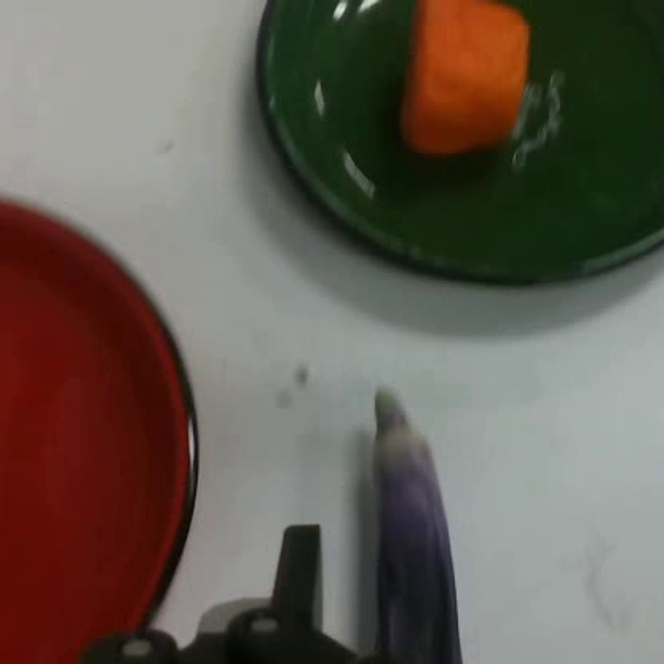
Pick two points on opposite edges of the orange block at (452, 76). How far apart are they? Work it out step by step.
Physical size ≈ 4.9 cm
Edge pixels: (408, 70), (525, 86)
Size in the image = √((525 - 408)² + (86 - 70)²) = 118 px
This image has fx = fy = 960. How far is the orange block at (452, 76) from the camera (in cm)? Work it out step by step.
Distance from the camera = focal length · physical size / size in the image = 960 · 4.9 / 118 = 39.9 cm
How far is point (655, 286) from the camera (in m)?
0.423
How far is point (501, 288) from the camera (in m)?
0.424
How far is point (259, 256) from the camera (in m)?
0.434
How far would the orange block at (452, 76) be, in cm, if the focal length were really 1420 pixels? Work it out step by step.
Distance from the camera = focal length · physical size / size in the image = 1420 · 4.9 / 118 = 59.0 cm
